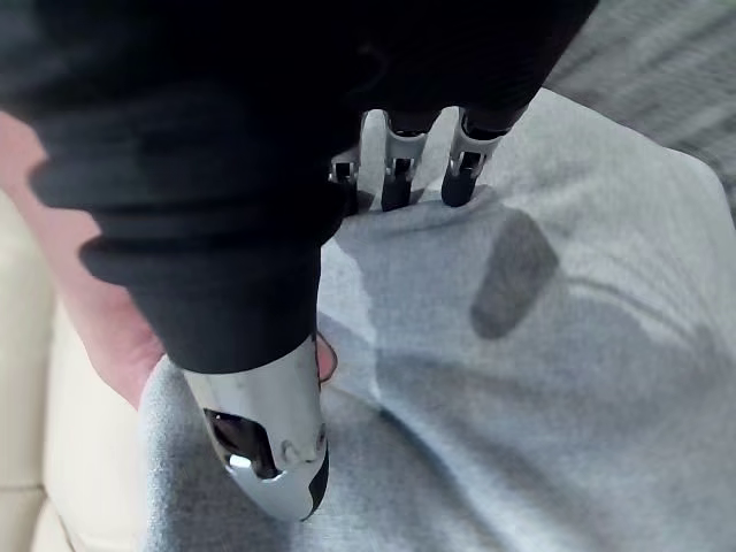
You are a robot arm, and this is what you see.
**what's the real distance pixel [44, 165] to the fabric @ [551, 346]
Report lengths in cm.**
~17.9 centimetres

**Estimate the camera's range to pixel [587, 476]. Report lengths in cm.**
It's about 14.8 centimetres away.

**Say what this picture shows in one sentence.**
A black and silver robotic hand is touching light grey fabric, with part of a person's hand visible beside it.

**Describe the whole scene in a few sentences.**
A robotic hand with a black covering and silver finger parts reaches down over a light grey cloth that has a darker patch on it. A person's bare hand or arm shows at the left, next to a cream-coloured surface. A streaky grey surface is visible at the top right.

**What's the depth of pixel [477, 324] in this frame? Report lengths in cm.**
About 16.1 centimetres from the camera.

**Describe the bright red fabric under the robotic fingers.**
The fabric under the robotic fingers is light grey, not bright red.

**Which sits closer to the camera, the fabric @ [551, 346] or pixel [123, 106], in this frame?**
The closer one is pixel [123, 106].

